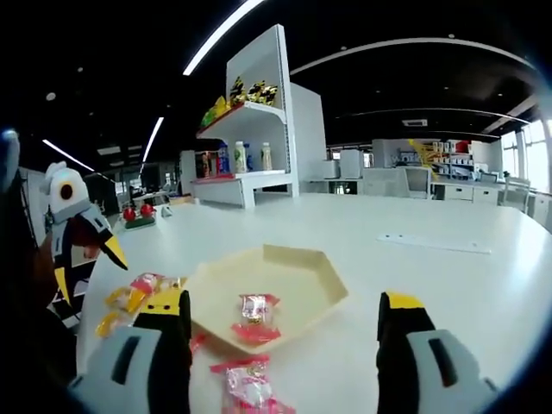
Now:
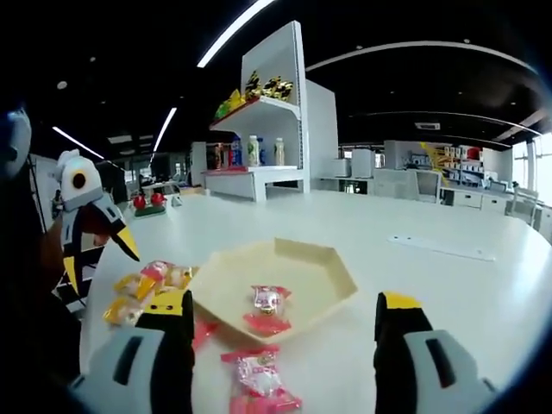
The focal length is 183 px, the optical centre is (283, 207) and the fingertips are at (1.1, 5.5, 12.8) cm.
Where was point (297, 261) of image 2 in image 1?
[286, 267]
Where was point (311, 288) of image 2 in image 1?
[301, 294]
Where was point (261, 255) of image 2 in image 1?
[250, 263]
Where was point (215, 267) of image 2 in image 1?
[201, 279]
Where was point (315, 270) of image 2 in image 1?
[305, 275]
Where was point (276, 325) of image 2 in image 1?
[265, 334]
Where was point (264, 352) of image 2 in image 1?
[253, 362]
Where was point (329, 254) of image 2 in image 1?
[319, 258]
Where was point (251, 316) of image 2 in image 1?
[239, 327]
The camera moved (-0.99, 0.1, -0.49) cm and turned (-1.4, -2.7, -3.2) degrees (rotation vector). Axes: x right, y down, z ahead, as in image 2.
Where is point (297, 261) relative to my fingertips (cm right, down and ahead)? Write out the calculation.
In image 1: (286, 267)
Lens distortion: small
Corrected for the turn = (286, 267) rotated by (1.4, 2.7, 3.2) degrees = (291, 262)
Disparity in x = 291 - 297 = -6 px, too small to triangulate
Depth ~ 28.7 cm
Right of the camera ~ 2.2 cm
Down from the camera ~ 8.8 cm
From the fingertips = (right, down, depth) - fingertips = (2.2, 8.8, 28.7) - (1.1, 5.5, 12.8) = (1.1, 3.3, 15.9) cm
Between the fingers? no
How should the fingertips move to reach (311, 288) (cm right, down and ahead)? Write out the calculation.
In image 1: (301, 294)
Lens distortion: small
Corrected for the turn = (301, 294) rotated by (1.4, 2.7, 3.2) degrees = (305, 290)
Disparity in x = 305 - 311 = -6 px, too small to triangulate
Depth ~ 21.7 cm
Right of the camera ~ 3.6 cm
Down from the camera ~ 10.4 cm
From the fingertips = (right, down, depth) - fingertips = (3.6, 10.4, 21.7) - (1.1, 5.5, 12.8) = (2.5, 4.9, 8.9) cm
Between the fingers? no
